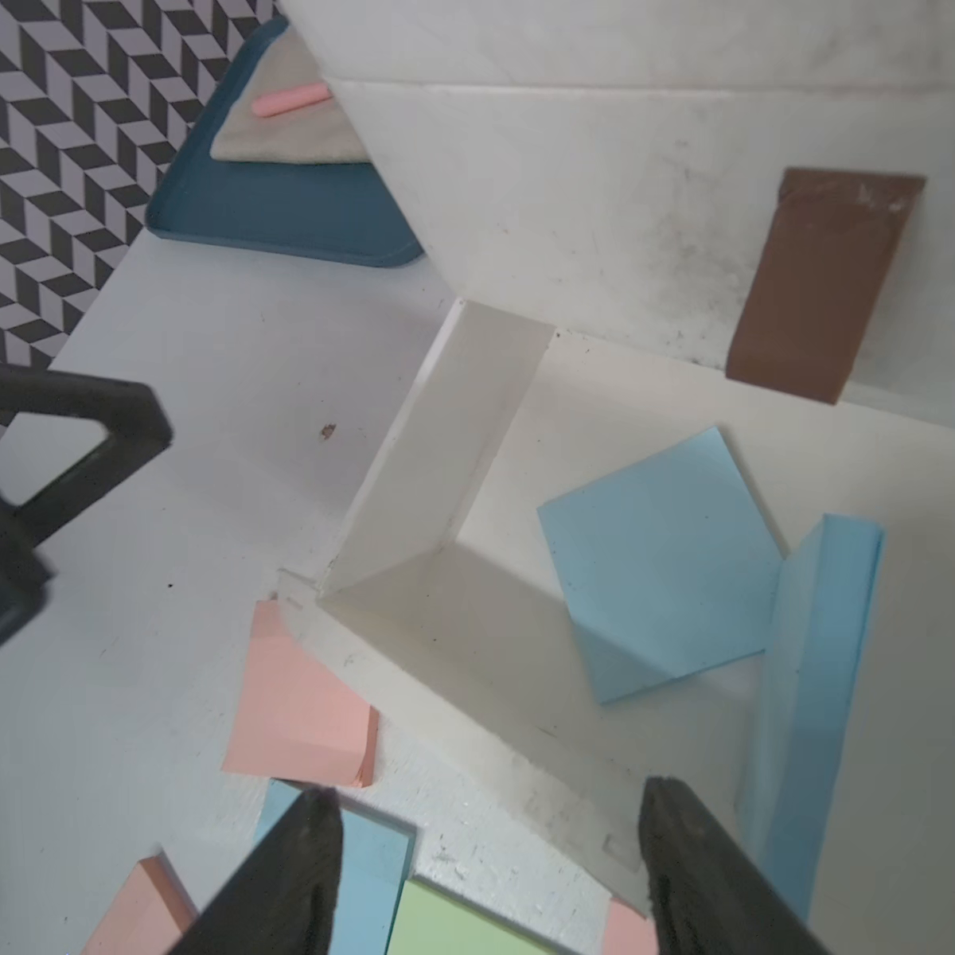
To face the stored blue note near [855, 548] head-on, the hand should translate 8.2 cm right and 2.8 cm up.
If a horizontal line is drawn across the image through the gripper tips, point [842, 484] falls above it.
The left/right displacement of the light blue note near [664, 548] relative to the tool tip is 8.0 cm right.
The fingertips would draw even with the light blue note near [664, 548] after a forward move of 11.6 cm.
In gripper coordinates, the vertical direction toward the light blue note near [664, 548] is down.
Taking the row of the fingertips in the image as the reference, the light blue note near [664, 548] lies above it.
